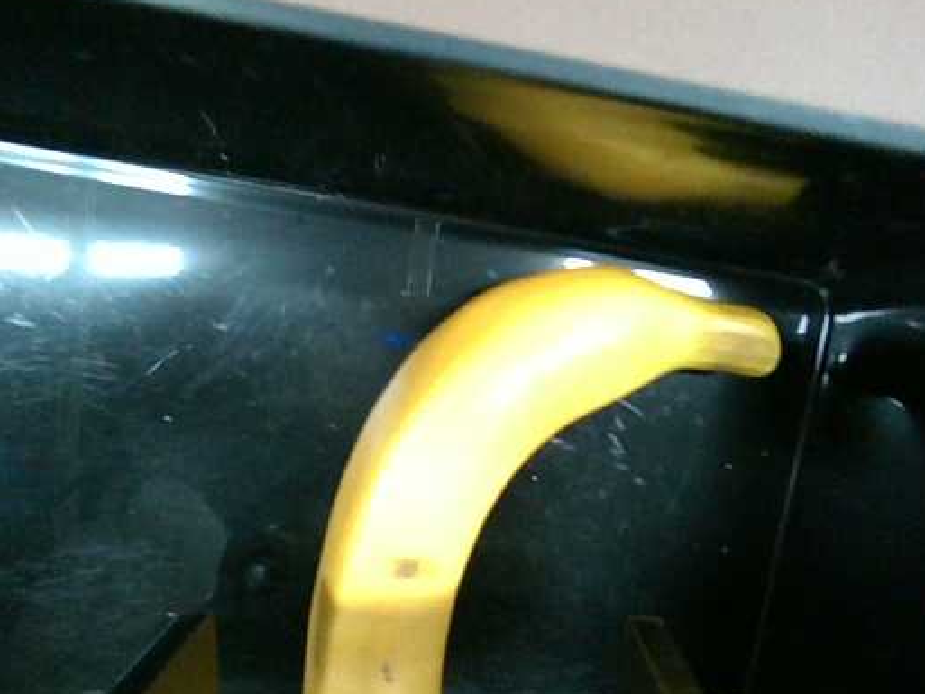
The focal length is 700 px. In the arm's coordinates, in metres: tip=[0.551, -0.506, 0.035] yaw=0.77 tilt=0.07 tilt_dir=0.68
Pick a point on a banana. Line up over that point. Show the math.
Banana: pixel (424, 548)
Where the gripper would land: (419, 655)
Offset right in the image ~ 0.002 m
Offset up in the image ~ 0.026 m
Image right, in the arm's axes = (cos(yaw), sin(yaw)) = (cos(0.77), sin(0.77)) = (0.718, 0.696)
Image up, in the arm's axes = (-sin(yaw), cos(yaw)) = (-0.696, 0.718)
Move = offset right * image right + offset up * image up = 0.002 * (0.718, 0.696) + 0.026 * (-0.696, 0.718) = (-0.017, 0.020) m
Goal = tip + move = (0.551, -0.506) + (-0.017, 0.020) = (0.534, -0.486) m
Length of the move = sqrt((-0.017)**2 + 0.020**2) = 0.026 m
Lined up to begin with (within 0.02 m)? 0.026 >= 0.02, so no
